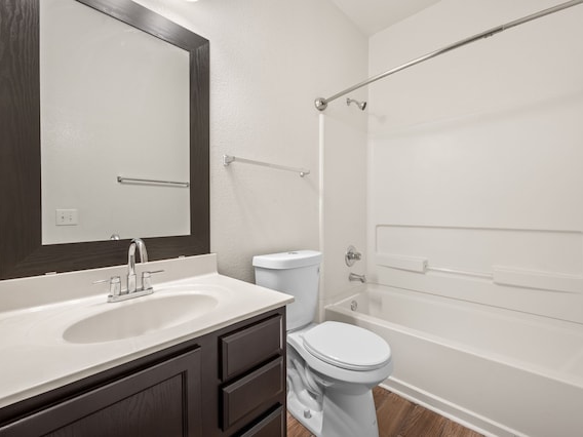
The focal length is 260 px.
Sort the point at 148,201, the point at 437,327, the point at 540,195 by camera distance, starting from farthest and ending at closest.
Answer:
the point at 437,327 > the point at 540,195 > the point at 148,201

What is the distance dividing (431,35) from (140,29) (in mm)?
2044

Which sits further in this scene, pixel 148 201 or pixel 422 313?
pixel 422 313

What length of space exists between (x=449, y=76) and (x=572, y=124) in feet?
2.67

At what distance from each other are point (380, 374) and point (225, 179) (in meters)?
1.12

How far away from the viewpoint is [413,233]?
2.12m

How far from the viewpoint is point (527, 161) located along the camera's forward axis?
1.65 meters

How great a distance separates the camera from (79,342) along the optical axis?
74 cm

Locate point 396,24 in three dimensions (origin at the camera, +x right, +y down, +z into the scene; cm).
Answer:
(87, -162, 216)

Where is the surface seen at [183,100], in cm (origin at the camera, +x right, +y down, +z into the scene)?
(-49, -53, 118)

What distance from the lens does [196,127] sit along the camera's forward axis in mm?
1208

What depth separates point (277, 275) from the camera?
134 centimetres

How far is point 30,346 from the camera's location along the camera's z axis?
23.1 inches

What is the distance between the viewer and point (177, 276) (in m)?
1.12

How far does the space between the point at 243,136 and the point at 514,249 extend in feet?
6.07

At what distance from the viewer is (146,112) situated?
108 cm

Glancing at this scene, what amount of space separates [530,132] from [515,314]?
1166 millimetres

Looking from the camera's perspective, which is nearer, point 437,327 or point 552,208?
point 552,208

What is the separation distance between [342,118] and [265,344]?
1.77m

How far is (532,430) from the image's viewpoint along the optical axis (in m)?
1.16

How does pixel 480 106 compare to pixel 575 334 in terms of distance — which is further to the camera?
pixel 480 106

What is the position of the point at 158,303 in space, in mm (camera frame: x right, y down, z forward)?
(-476, 303, 936)

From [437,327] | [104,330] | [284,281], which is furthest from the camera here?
[437,327]
